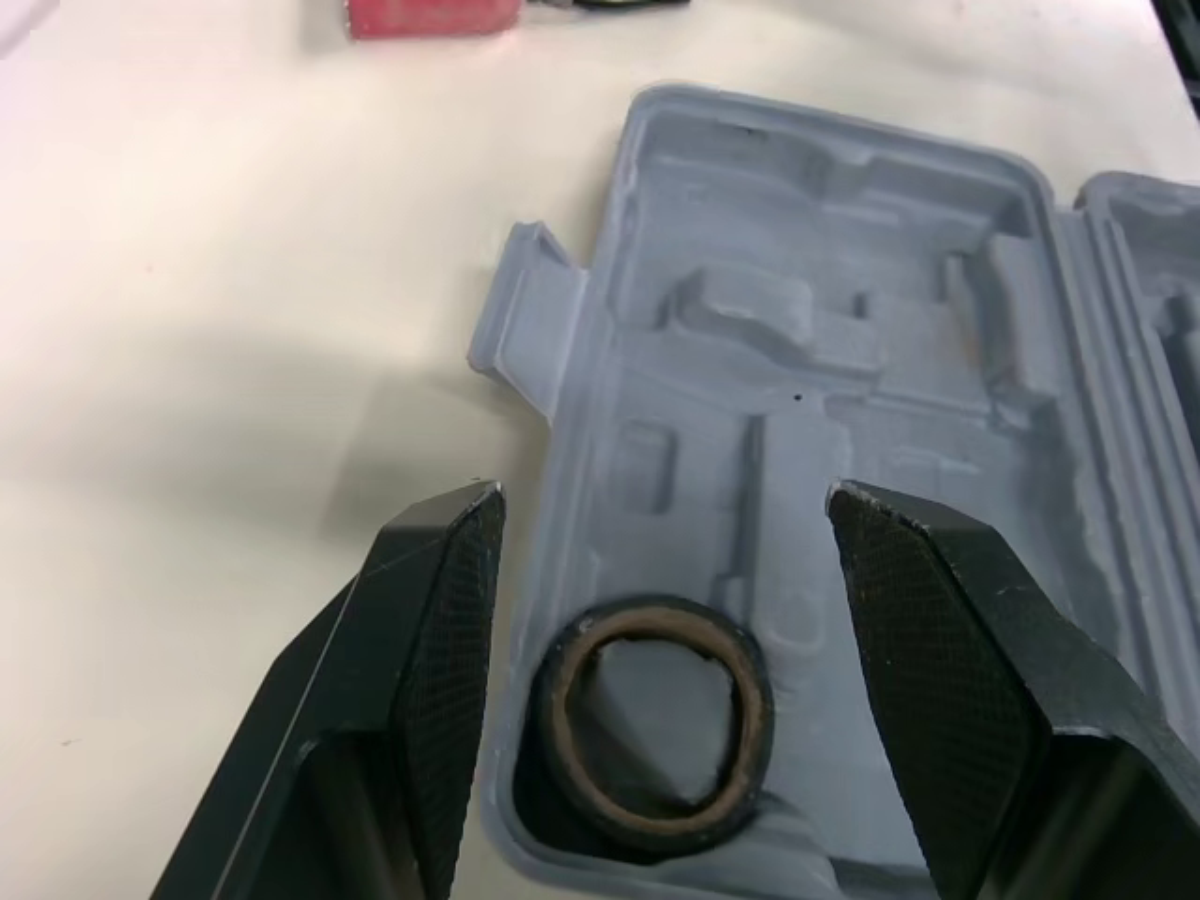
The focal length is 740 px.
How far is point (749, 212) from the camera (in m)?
0.197
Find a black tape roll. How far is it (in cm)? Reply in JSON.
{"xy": [677, 619], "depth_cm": 13.5}
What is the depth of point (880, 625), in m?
0.089
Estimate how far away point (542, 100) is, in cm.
22.6
